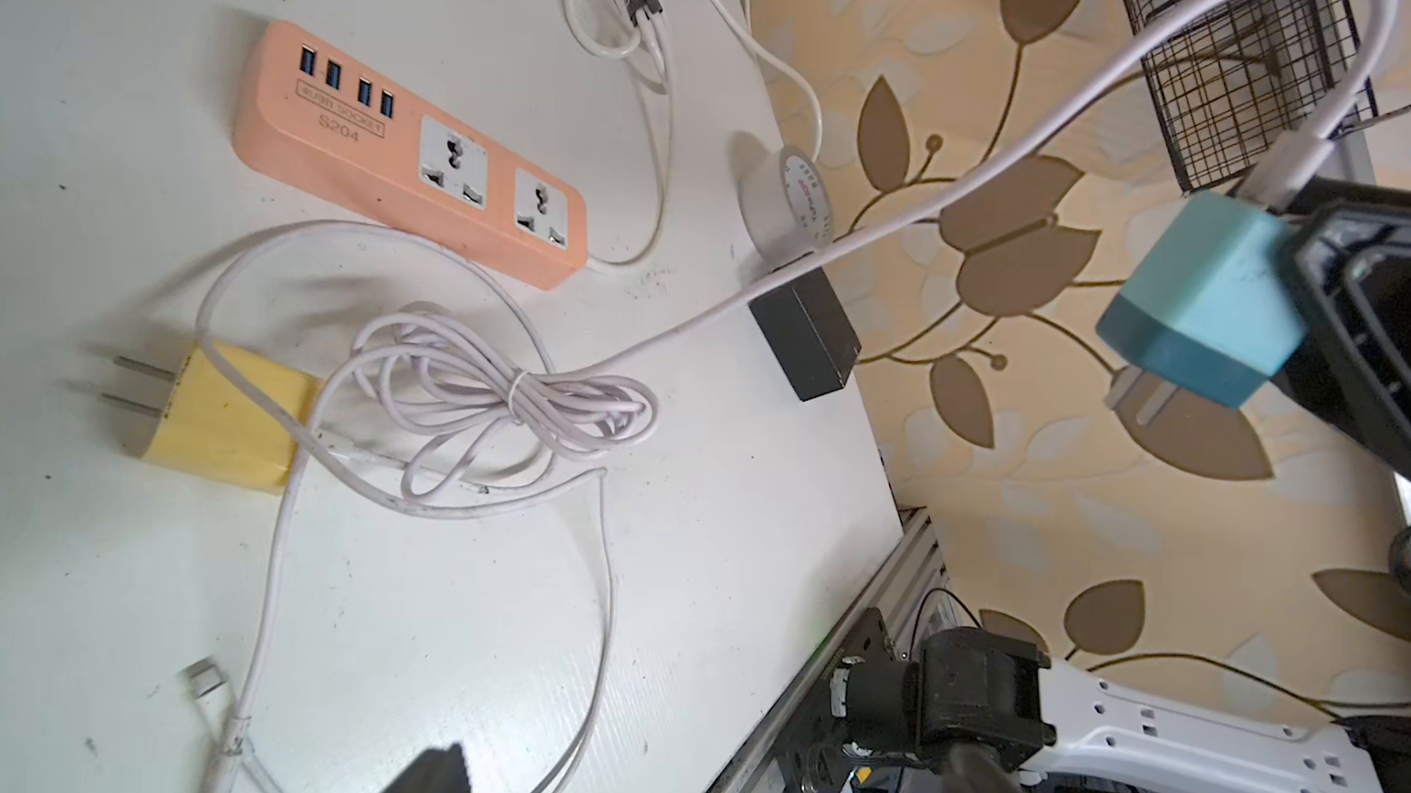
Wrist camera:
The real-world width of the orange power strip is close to 5.7 cm.
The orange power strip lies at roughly 25.0 cm from the camera.
